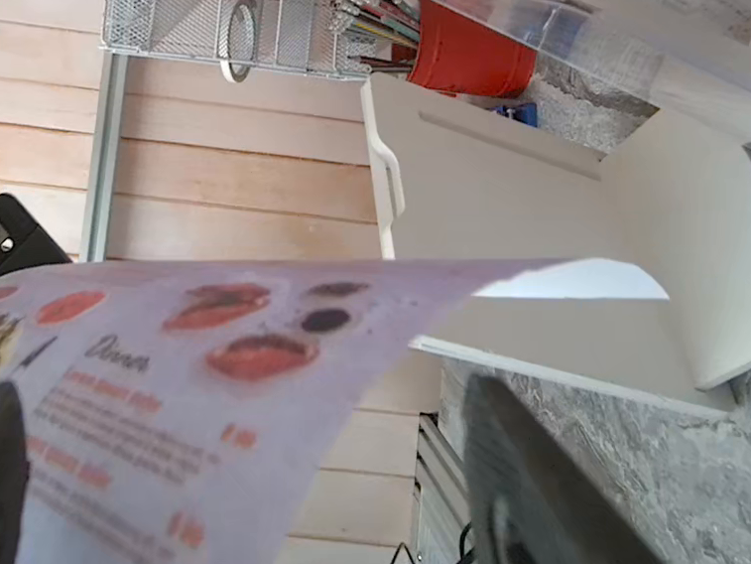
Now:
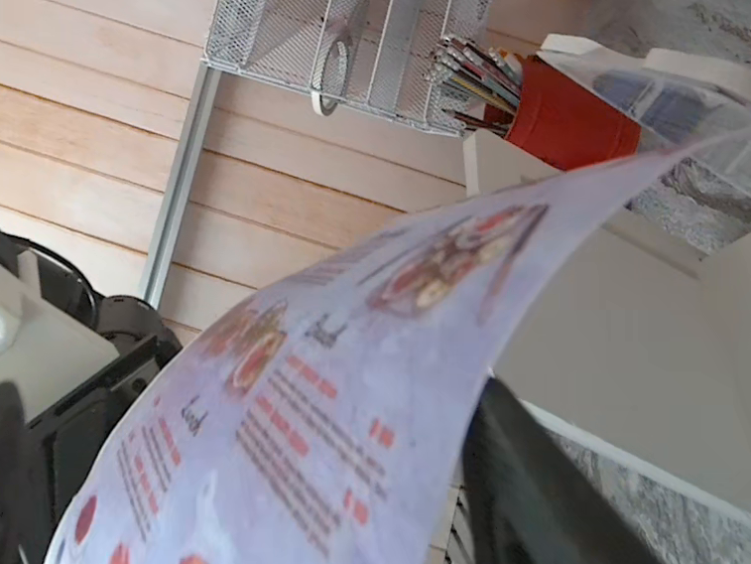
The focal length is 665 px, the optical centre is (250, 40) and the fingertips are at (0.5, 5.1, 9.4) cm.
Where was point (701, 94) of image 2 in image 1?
[550, 7]
